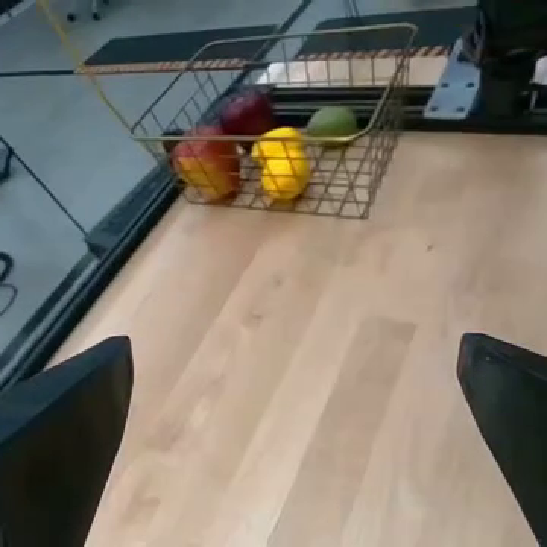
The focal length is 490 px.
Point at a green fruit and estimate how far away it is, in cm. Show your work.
Pixel: (331, 122)
Opposite edges: (309, 121), (356, 121)
Size in the image = 356 - 309 = 47 px
Physical size ≈ 5.8 cm
Depth = focal length · physical size / size in the image = 490 · 5.8 / 47 = 60.5 cm
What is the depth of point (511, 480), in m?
0.089
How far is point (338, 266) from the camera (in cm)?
50.3
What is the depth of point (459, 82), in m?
0.615
